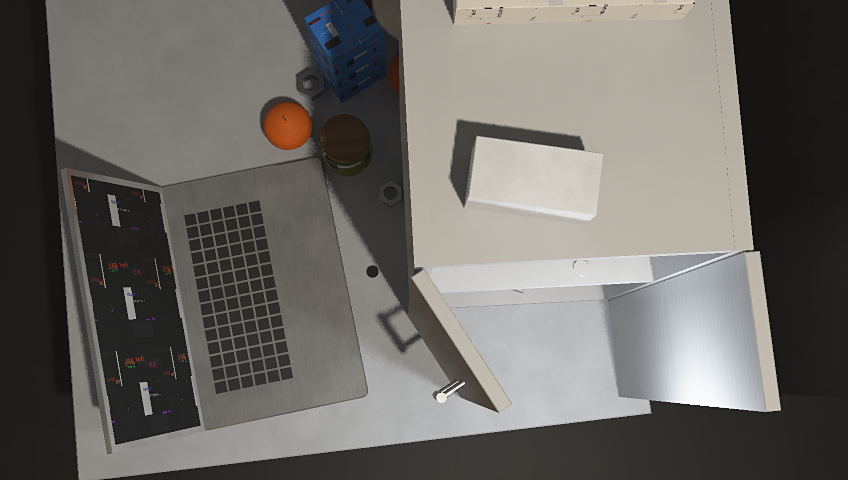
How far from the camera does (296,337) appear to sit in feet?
4.67

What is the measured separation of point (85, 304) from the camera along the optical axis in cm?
122.0

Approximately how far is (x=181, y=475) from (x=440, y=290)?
3.619 feet

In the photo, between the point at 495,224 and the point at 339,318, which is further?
the point at 339,318

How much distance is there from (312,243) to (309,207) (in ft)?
0.17

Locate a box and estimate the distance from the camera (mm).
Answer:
[347,46], 1291 mm

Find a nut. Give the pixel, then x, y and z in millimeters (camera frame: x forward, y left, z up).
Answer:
(307, 77), at (1476, 174, 242)

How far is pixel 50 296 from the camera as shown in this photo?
2.07 meters

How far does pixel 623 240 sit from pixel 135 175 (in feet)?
2.79

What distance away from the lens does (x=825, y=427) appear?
206.6 centimetres

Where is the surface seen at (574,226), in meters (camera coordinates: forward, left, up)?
(0.870, -0.132, 0.012)

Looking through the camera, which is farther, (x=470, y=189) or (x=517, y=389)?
(x=517, y=389)

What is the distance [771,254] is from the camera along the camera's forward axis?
164.7 cm

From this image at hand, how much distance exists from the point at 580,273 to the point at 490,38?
36.1cm

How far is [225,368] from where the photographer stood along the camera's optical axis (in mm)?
1416

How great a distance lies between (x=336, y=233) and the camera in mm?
1448

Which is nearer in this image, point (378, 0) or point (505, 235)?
point (505, 235)

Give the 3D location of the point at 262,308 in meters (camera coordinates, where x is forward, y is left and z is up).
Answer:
(1.429, 0.233, -0.099)

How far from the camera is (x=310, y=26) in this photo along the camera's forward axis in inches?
50.95
